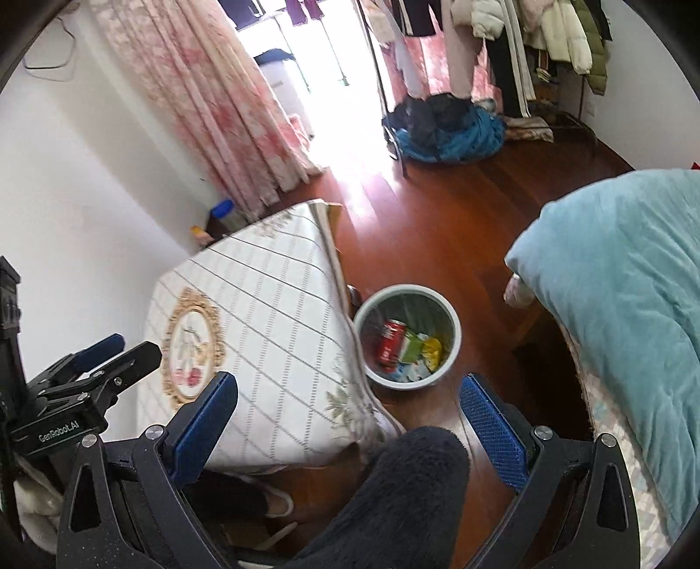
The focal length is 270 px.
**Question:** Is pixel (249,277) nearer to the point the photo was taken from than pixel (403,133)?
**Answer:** Yes

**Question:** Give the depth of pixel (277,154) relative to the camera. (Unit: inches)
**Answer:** 51.3 inches

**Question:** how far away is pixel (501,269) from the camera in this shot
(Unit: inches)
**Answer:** 34.3 inches

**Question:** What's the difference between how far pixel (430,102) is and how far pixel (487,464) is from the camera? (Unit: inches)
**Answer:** 17.7 inches

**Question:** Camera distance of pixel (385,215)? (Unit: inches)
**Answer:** 45.8 inches

